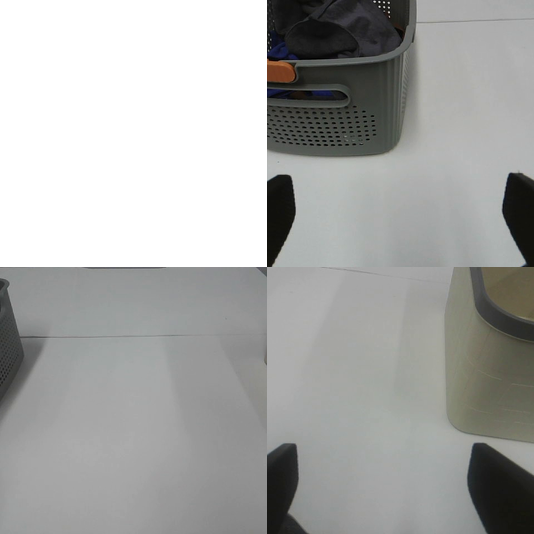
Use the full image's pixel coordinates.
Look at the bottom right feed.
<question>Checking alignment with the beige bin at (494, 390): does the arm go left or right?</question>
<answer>Right.</answer>
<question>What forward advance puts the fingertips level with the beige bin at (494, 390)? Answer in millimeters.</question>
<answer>198 millimeters.</answer>
